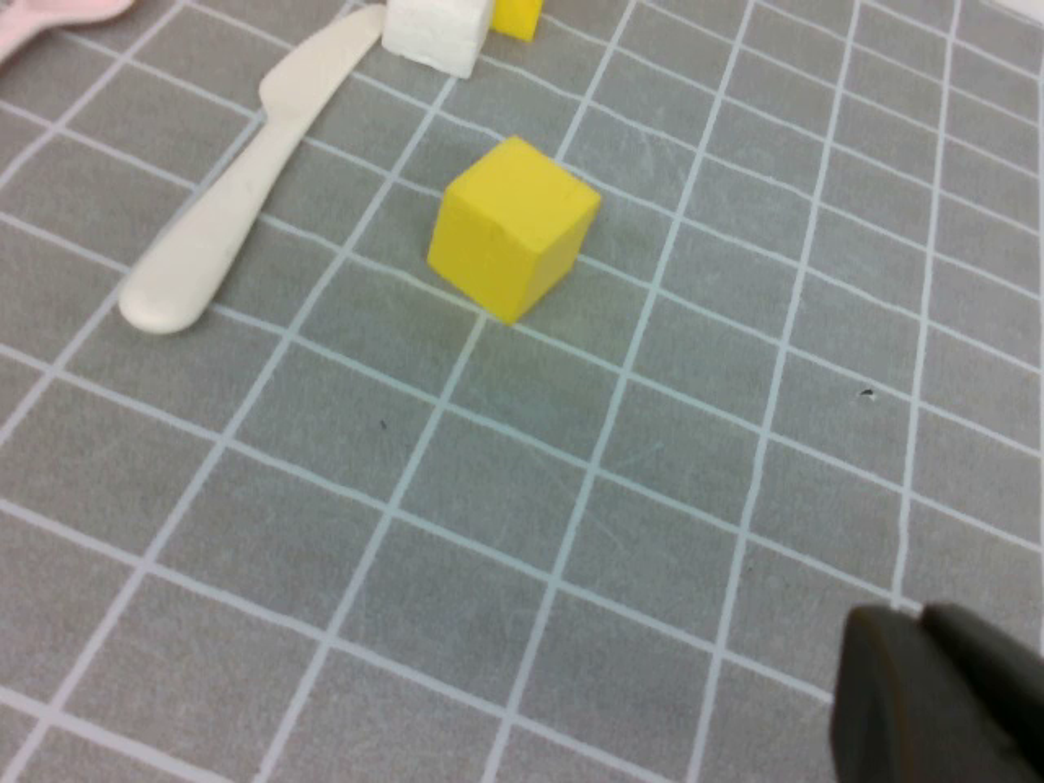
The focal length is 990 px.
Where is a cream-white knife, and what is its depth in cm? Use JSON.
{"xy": [168, 289], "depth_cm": 27.7}
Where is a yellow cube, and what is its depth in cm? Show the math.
Location: (516, 216)
Endpoints: (463, 289), (556, 165)
Apparent span = sqrt((556 - 463)**2 + (289 - 165)**2) = 155 px
Real span ~ 4.8 cm
Distance from the camera = focal length * real span / apparent span = 990 * 4.8 / 155 = 30.7 cm
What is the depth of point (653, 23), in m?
0.421
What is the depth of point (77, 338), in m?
0.273
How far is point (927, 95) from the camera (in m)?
0.444
